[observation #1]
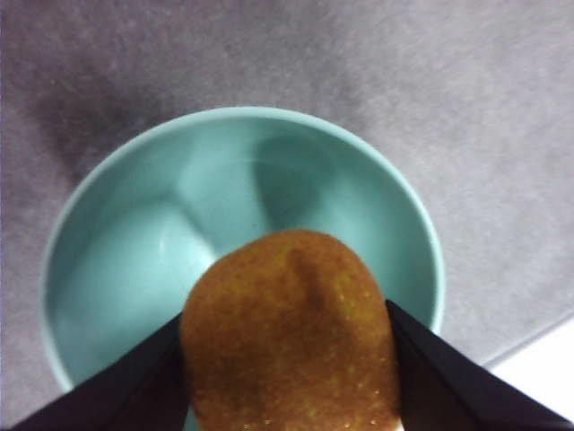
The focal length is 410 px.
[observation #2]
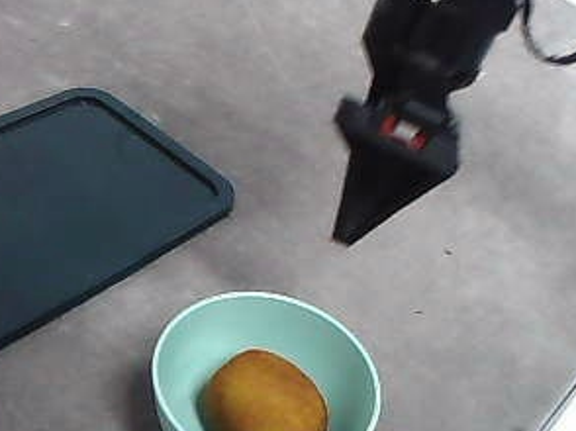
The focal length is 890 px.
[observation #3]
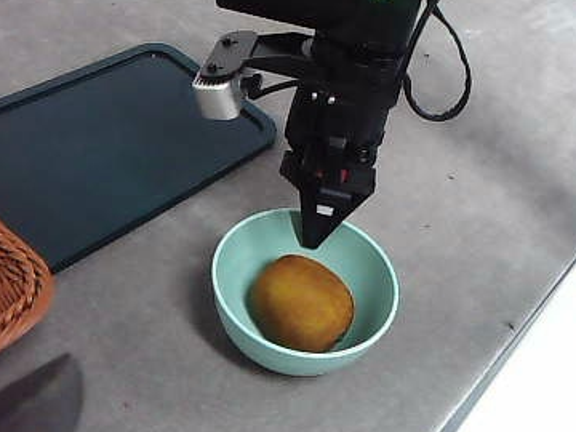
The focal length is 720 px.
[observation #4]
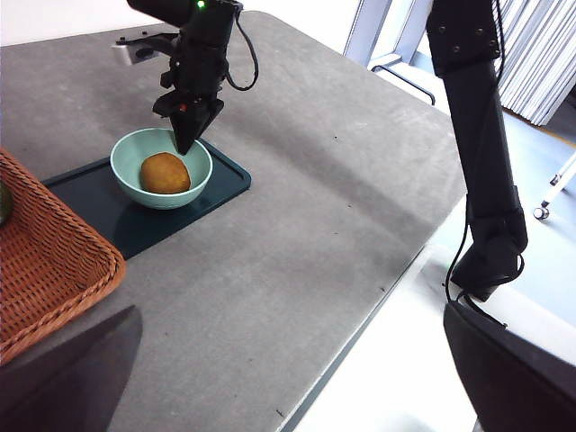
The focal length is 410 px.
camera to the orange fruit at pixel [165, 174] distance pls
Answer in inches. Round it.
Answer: 21 in
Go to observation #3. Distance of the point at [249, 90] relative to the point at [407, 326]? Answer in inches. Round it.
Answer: 8 in
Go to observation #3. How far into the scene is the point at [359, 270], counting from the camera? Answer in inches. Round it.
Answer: 20 in
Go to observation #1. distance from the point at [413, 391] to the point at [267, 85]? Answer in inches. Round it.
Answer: 5 in
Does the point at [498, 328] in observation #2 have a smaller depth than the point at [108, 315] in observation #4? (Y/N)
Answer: N
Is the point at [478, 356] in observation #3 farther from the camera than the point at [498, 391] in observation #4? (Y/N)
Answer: Y
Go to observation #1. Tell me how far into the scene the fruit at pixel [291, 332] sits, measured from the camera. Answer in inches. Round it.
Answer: 3 in
